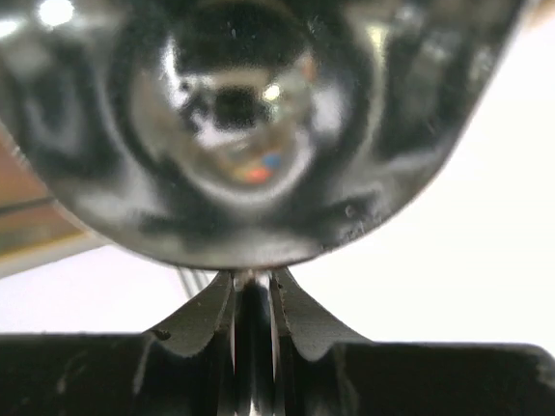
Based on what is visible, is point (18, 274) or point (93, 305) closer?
point (18, 274)

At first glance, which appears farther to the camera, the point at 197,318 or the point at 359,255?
the point at 359,255

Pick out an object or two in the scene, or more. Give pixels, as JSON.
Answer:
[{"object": "metal scoop", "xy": [247, 121]}]

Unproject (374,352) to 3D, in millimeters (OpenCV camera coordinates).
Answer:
(8, 13, 33)

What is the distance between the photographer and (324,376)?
43 mm

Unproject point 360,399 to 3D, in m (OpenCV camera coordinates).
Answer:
(0.007, 0.016, 0.031)

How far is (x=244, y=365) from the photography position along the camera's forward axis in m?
0.10

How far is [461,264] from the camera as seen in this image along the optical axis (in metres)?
0.30

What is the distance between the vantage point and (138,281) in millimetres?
556

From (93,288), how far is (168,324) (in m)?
0.50

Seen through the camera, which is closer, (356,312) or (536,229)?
(536,229)

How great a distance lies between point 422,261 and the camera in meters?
0.33

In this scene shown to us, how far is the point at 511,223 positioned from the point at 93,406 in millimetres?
303

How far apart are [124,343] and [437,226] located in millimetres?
313

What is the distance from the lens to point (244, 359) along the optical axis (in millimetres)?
99

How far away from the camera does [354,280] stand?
0.39 m

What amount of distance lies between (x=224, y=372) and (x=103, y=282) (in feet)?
1.68

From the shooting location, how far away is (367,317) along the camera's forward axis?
38.7 centimetres
